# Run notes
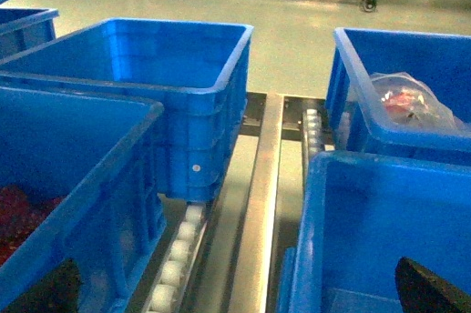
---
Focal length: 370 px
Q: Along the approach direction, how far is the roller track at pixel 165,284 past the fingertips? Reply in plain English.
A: Projected onto the approach axis, the distance from the fingertips to the roller track at pixel 165,284 comes to 9.2 inches.
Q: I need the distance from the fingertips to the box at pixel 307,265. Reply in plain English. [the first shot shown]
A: Straight-line range from the fingertips to the box at pixel 307,265: 4.9 inches.
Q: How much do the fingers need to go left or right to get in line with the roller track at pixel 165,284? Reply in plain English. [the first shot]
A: The lateral shift required before the jaws line up with the roller track at pixel 165,284 is 2.2 inches left.
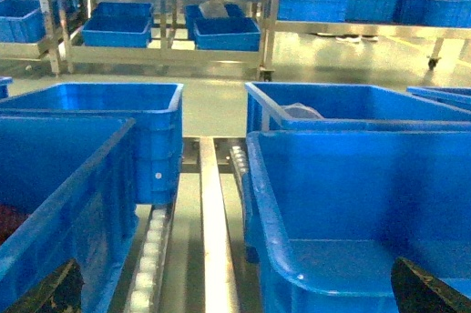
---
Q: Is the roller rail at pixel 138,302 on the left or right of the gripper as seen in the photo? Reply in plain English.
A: Compared with the jaws, the roller rail at pixel 138,302 is off to the left.
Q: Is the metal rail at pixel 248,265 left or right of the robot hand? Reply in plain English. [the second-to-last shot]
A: Relative to my fingers, the metal rail at pixel 248,265 is on my right.
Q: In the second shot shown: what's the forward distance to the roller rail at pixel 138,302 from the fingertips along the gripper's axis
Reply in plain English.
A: Looking down the gripper's axis, the fingertips are behind the roller rail at pixel 138,302 by 8.8 inches.
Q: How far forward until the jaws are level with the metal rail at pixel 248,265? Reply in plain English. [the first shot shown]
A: In the gripper's forward direction, the gap from the tips to the metal rail at pixel 248,265 measures 9.3 inches.
